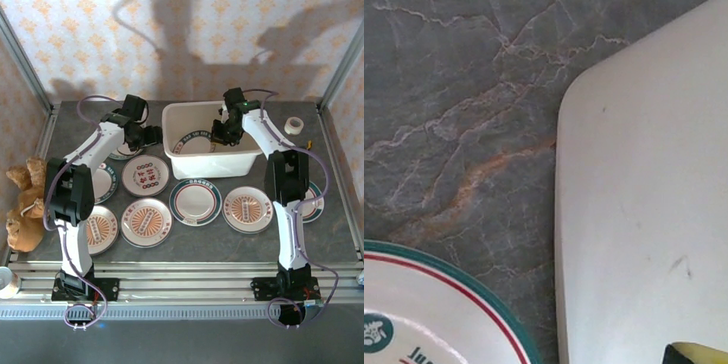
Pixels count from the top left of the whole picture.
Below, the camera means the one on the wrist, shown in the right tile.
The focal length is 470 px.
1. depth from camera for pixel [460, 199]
19.7 cm, roughly.
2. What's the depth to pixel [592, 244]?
Looks like 18.4 cm.
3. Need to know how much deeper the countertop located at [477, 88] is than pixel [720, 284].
By about 7.0 cm.
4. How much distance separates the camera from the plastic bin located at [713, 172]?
I'd say 13.1 cm.
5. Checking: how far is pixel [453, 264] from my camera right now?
I'd estimate 19.6 cm.
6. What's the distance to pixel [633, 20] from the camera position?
I'd estimate 23.3 cm.
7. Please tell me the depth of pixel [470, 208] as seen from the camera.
19.9 cm or so.
